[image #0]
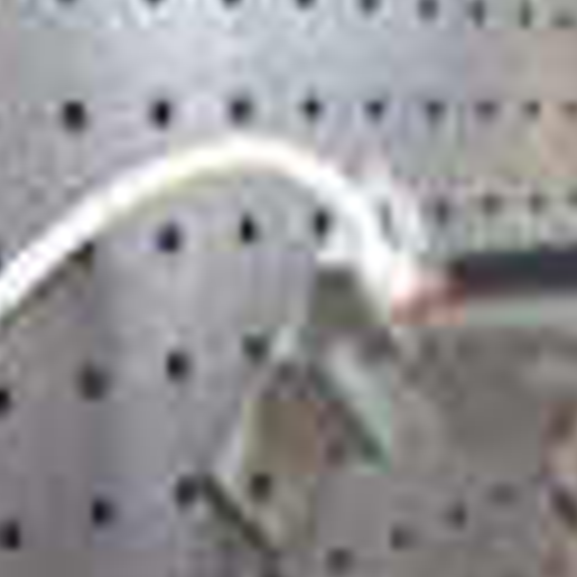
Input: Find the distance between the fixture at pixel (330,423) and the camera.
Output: I'd estimate 261 millimeters.
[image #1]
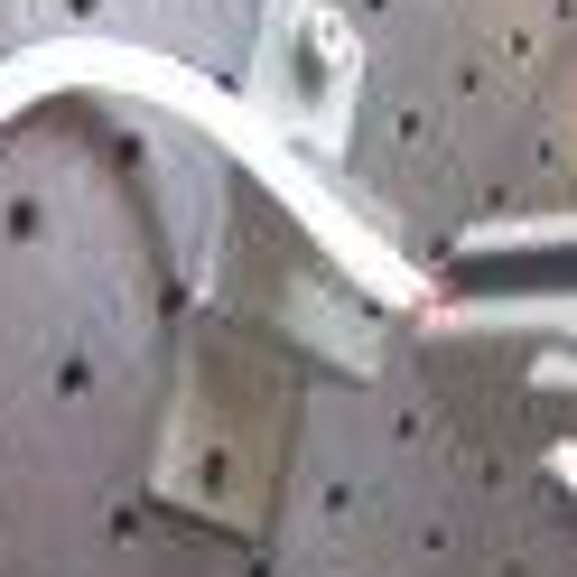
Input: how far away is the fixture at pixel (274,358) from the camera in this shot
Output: Roughly 197 millimeters from the viewpoint.
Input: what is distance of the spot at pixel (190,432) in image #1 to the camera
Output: It's about 192 millimeters away.
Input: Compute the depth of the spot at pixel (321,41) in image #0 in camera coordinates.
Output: Approximately 279 millimeters.
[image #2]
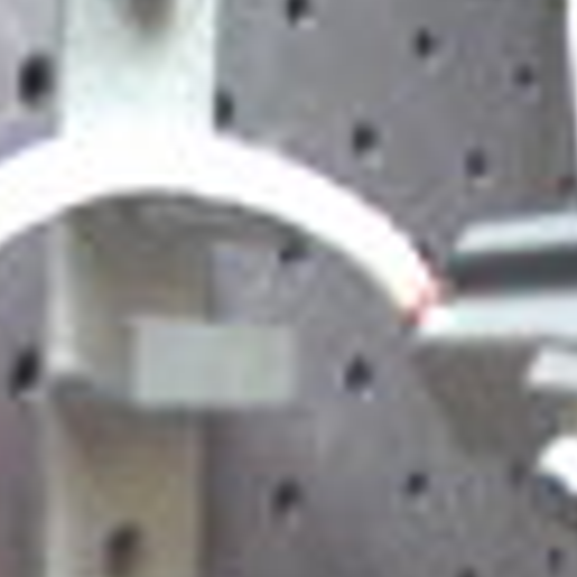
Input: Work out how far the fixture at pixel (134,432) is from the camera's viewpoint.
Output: 156 millimeters.
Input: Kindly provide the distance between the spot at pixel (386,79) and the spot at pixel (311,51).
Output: 20 millimeters
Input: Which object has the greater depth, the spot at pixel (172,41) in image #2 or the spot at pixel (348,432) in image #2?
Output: Probably the spot at pixel (348,432) in image #2.
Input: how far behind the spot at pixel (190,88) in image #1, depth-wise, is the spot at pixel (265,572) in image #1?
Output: That's about 41 millimeters.
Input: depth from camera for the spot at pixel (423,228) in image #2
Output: It's roughly 203 millimeters from the lens.
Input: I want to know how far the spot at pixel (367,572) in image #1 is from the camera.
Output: About 228 millimeters.
